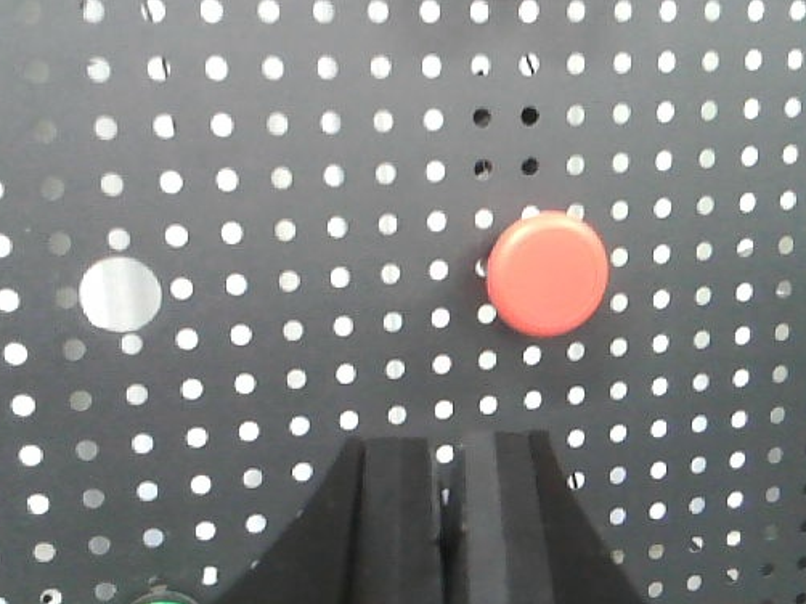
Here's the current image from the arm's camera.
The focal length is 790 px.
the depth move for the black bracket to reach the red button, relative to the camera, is farther
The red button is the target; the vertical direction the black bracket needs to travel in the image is up.
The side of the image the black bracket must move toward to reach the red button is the right.
